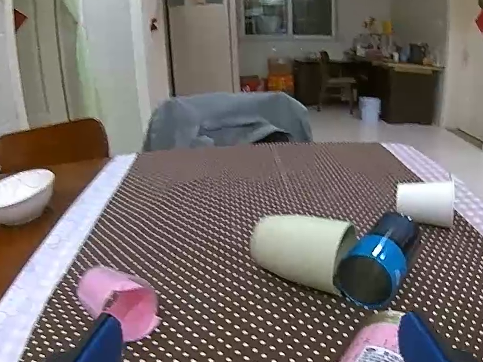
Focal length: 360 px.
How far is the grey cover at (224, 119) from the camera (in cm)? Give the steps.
Actual size ≈ 50.3 cm
Opposite edges: (148, 124), (308, 114)
Size in pixels = √((308 − 148)² + (124 − 114)²) = 160 px
Distance from the camera = focal length × actual size / size in pixels = 360 × 50.3 / 160 = 113.2 cm
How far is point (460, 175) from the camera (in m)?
2.527
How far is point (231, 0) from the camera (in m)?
3.424
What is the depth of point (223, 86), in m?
3.872
